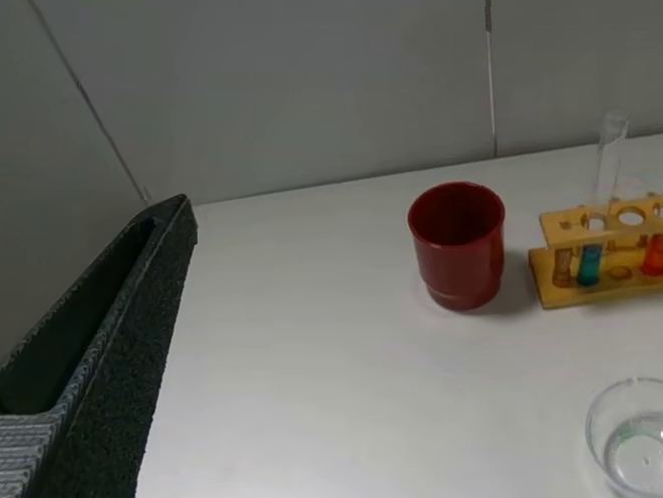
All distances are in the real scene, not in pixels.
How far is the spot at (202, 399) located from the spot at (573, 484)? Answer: About 31.5 cm
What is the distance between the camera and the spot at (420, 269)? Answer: About 56.4 cm
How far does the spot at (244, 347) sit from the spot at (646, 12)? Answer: About 49.5 cm
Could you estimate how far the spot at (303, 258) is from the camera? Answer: About 67.0 cm
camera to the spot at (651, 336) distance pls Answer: About 50.6 cm
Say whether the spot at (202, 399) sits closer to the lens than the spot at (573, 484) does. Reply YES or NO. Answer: NO
